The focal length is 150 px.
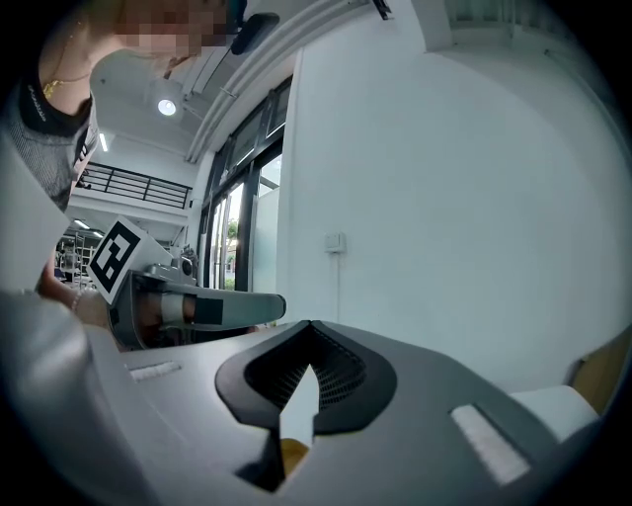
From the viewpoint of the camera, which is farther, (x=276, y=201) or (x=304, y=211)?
(x=276, y=201)

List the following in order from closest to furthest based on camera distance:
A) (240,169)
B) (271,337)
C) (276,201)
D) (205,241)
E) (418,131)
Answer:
(271,337) < (418,131) < (276,201) < (240,169) < (205,241)

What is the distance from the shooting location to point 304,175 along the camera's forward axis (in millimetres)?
777

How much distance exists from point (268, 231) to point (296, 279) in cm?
92.3

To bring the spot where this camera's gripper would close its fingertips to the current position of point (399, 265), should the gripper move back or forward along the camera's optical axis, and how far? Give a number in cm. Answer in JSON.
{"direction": "forward", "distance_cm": 36.5}

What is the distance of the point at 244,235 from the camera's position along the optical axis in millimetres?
1631

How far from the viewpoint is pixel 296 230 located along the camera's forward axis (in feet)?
2.515

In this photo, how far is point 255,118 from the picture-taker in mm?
2398

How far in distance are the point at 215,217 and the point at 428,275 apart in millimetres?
3261

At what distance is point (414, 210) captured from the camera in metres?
0.455

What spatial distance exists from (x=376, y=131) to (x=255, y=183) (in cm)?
161.0

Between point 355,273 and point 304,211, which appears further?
point 304,211

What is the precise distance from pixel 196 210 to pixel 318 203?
12.636 ft

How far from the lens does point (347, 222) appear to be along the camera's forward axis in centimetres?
60.7

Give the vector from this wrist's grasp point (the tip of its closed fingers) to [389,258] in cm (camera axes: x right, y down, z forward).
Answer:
(26.9, -2.2, 38.8)

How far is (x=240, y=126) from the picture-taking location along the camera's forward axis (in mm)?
2778

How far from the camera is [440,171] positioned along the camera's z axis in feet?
1.307

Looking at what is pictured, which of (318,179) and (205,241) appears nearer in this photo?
(318,179)

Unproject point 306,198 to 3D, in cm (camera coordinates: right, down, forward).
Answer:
(-4.5, -26.8, 75.2)

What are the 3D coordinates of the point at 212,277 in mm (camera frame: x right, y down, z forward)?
(-1885, 506, 2414)

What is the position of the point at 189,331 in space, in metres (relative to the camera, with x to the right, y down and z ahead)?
(-0.119, 0.077, 0.105)

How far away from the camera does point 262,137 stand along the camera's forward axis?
1.813 m

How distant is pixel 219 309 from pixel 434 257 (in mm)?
548

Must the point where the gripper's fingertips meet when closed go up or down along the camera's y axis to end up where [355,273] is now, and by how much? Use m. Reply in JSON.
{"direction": "down", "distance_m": 0.038}

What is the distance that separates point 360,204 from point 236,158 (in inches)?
120.16

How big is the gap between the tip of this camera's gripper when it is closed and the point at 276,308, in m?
0.031

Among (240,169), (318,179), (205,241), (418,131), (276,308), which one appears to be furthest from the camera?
(205,241)
